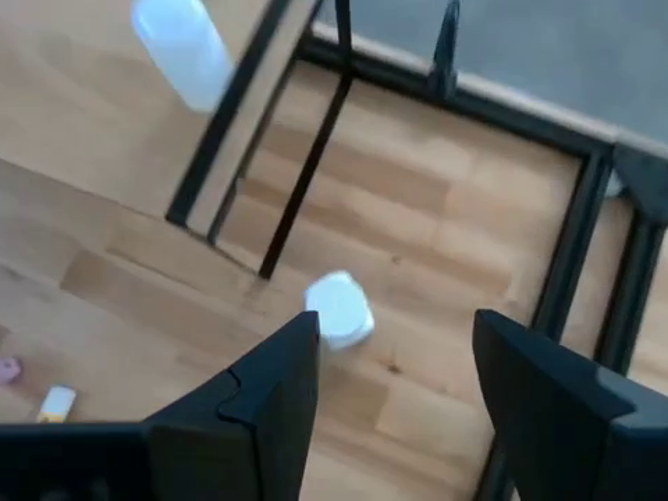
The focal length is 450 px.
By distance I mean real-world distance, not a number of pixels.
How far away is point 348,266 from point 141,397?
19.8cm

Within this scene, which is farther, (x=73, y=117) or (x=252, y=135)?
(x=73, y=117)

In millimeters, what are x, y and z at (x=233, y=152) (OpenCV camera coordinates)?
(-50, -49, 228)

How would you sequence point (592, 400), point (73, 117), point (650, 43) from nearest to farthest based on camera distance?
point (592, 400) → point (73, 117) → point (650, 43)

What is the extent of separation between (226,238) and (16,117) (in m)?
0.172

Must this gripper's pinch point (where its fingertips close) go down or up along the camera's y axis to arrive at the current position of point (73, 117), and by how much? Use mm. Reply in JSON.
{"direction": "up", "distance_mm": 93}

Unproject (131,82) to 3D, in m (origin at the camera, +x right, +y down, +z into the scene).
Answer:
(-0.116, -0.096, 0.263)

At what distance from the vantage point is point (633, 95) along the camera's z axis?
4.319ft

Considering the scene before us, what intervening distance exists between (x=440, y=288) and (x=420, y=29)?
1280 mm

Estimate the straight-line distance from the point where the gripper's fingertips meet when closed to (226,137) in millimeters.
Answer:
148

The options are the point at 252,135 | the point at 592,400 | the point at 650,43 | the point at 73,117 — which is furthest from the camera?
the point at 650,43

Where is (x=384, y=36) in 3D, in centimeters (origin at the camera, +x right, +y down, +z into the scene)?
(16.1, -67.4, 141.0)

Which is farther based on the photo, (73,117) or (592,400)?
(73,117)

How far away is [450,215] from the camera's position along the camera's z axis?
0.389 meters

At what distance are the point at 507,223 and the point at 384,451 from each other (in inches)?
8.45

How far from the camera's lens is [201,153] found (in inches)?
8.49

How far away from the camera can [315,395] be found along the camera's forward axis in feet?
0.316

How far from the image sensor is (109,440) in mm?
36

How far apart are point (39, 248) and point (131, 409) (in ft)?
0.537

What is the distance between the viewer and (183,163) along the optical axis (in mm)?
249

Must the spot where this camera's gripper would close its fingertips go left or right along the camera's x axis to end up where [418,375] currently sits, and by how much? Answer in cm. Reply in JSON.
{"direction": "right", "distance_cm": 5.1}

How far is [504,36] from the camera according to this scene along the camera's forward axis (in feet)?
4.541

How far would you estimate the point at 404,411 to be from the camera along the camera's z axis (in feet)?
1.163

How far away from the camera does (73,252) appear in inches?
15.81

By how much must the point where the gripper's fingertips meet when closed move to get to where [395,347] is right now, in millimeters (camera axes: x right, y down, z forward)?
(34, 60, 258)

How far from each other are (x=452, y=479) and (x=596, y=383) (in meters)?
0.321
